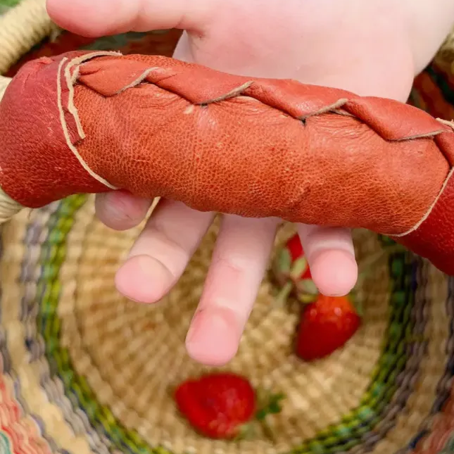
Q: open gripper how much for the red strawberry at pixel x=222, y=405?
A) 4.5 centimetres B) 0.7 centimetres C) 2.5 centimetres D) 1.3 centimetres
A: C
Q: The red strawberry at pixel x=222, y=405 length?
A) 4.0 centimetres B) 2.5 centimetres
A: A
